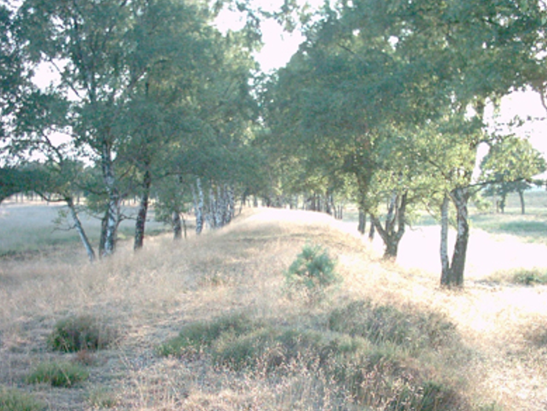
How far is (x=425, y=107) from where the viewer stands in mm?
14903

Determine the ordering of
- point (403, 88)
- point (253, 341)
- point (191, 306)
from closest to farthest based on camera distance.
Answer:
point (253, 341) → point (191, 306) → point (403, 88)

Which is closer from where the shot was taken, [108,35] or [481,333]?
[481,333]

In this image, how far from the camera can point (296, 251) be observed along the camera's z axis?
1597 cm

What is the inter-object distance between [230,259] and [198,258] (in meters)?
1.10

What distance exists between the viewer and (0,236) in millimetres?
42186

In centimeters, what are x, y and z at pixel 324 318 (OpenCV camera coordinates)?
(88, 198, 811)

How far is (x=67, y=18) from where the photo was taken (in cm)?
1726

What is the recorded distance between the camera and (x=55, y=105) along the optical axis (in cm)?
1547

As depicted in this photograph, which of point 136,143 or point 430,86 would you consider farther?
point 136,143

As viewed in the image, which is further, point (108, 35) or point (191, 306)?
point (108, 35)

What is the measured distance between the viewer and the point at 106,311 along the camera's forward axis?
28.5ft

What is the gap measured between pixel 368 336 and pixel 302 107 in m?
10.2

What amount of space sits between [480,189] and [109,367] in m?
16.9

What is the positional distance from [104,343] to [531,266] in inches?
987

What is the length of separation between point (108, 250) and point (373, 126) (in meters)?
11.4

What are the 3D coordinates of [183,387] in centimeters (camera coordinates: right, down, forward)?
(-101, 205, 520)

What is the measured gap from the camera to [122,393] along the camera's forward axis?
4912 millimetres

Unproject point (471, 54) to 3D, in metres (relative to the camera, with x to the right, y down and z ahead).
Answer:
(4.90, -3.74, 11.59)

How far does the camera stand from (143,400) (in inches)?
180

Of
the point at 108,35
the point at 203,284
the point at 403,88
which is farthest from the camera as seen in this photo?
the point at 108,35

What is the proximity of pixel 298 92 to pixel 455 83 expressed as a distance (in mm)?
6433

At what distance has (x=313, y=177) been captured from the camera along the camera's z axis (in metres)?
25.8
